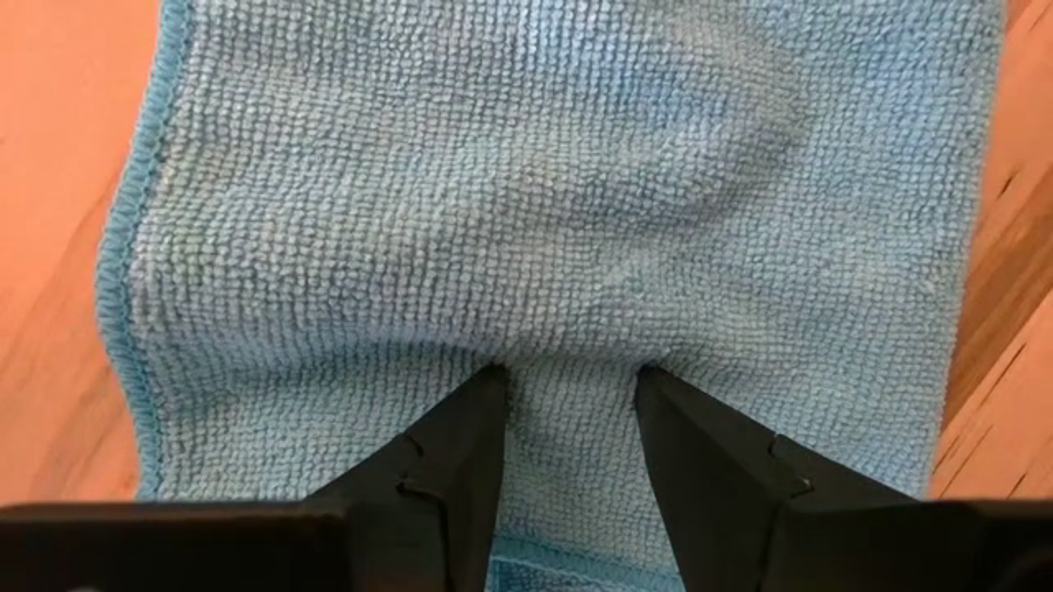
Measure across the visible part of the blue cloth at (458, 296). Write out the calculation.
Physical size ≈ 16.3 cm
Edges: (97, 296), (960, 296)
Apparent size = 960 − 97 = 863 px
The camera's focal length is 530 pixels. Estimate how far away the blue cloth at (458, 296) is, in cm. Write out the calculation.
Distance = focal length × physical size / apparent size = 530 × 16.3 / 863 = 10.0 cm
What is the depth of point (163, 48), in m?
0.09
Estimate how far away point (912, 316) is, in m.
0.11
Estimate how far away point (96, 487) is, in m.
0.11
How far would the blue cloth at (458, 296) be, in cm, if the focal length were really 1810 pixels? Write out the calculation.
Distance = focal length × physical size / apparent size = 1810 × 16.3 / 863 = 34.2 cm
